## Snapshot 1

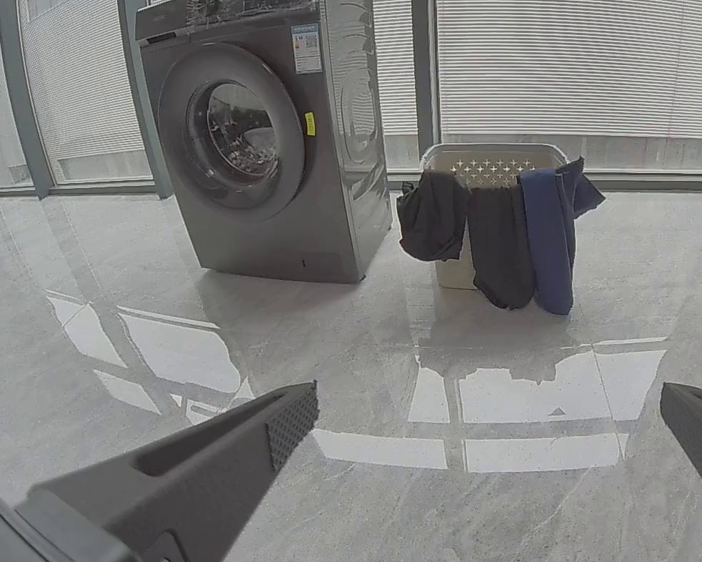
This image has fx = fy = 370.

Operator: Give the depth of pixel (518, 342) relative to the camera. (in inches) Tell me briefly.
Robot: I'd estimate 32.0 in.
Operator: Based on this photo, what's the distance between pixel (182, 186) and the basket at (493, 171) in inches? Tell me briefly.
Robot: Just about 36.8 in.
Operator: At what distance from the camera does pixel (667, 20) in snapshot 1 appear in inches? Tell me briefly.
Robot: I'd estimate 34.1 in.
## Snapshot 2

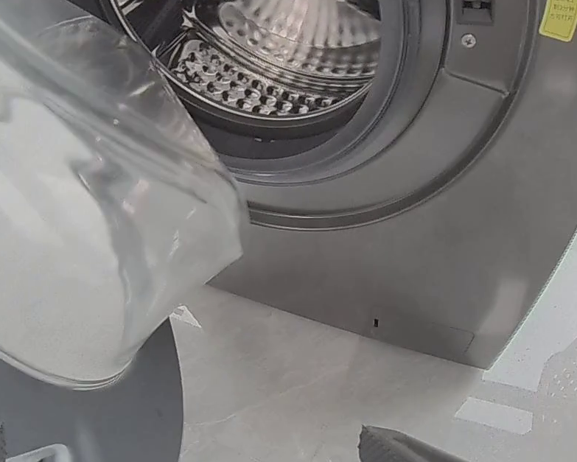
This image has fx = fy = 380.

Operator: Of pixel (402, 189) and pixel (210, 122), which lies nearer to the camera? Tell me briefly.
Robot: The nearer one is pixel (402, 189).
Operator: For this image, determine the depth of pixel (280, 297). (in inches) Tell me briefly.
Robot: 22.2 in, roughly.
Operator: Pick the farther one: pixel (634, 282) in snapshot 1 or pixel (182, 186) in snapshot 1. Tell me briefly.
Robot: It's pixel (182, 186) in snapshot 1.
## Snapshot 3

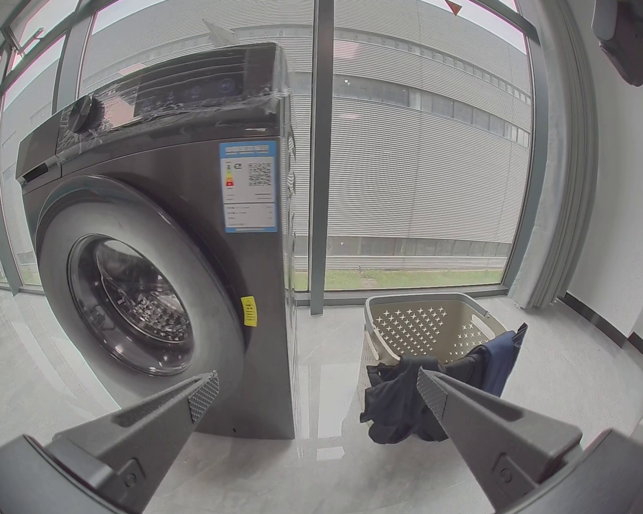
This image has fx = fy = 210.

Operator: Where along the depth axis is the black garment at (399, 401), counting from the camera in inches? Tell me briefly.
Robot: It's roughly 13.8 in from the lens.
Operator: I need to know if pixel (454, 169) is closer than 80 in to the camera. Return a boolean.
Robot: true
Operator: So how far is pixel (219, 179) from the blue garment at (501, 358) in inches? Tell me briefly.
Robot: roughly 25.3 in
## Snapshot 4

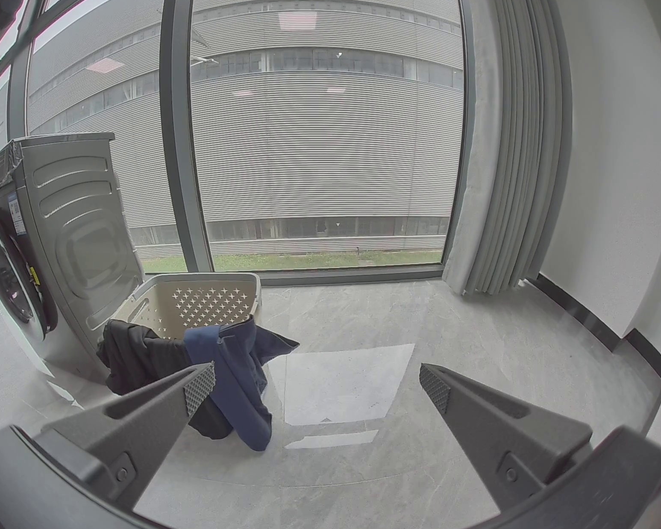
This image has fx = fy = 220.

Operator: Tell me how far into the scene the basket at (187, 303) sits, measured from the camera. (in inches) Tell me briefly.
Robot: 24.9 in from the camera.
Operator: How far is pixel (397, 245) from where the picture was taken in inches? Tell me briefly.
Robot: Depth: 50.3 in.
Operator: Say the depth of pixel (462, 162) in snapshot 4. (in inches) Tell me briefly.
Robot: 42.1 in.
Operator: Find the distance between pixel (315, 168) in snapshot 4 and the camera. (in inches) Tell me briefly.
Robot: Pixel (315, 168) in snapshot 4 sits about 40.3 in away.
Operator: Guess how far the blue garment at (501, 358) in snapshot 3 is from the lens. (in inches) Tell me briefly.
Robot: 14.7 in or so.
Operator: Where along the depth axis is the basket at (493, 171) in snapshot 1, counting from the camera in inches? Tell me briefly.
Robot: Close to 39.1 in.
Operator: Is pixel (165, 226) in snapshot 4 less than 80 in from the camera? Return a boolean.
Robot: true
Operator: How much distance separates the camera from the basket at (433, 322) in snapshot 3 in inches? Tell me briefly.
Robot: Around 25.6 in.
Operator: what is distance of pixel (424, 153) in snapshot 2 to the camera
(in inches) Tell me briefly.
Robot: The camera is 11.1 in from pixel (424, 153) in snapshot 2.
